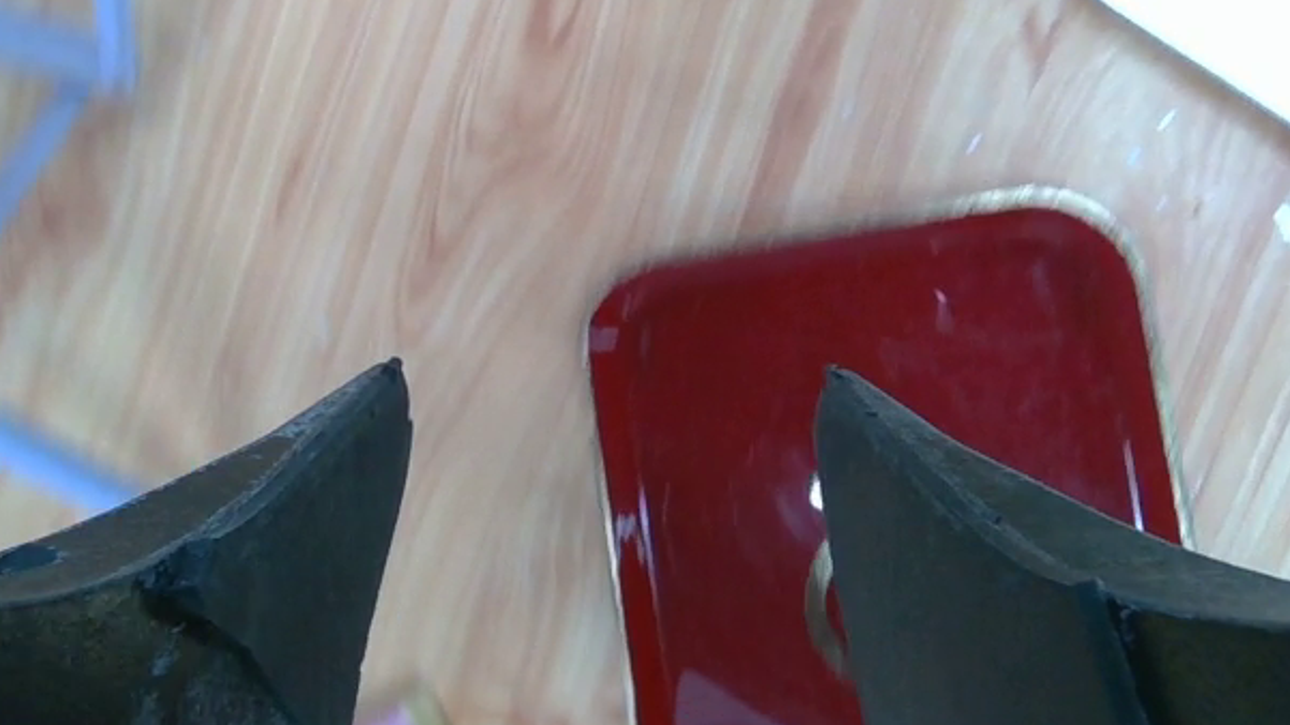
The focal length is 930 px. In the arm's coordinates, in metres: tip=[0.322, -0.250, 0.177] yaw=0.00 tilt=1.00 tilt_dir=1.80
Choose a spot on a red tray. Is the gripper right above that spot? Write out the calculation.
Red tray: at (973, 305)
Going straight down, the gripper lands at: (770, 363)
Error right in the picture ~ 0.062 m
Error up in the picture ~ 0.020 m
Picture right, in the arm's axes = (cos(yaw), sin(yaw)) = (cos(0.00), sin(0.00)) = (1.000, 0.000)
Picture up, in the arm's axes = (-sin(yaw), cos(yaw)) = (0.000, 1.000)
Move = error right * picture right + error up * picture up = 0.062 * (1.000, 0.000) + 0.020 * (0.000, 1.000) = (0.062, 0.020) m
Goal = tip + move = (0.322, -0.250) + (0.062, 0.020) = (0.384, -0.230) m
Length of the move = sqrt(0.062**2 + 0.020**2) = 0.065 m
Lined up (within 0.02 m)? 0.065 >= 0.02, so no
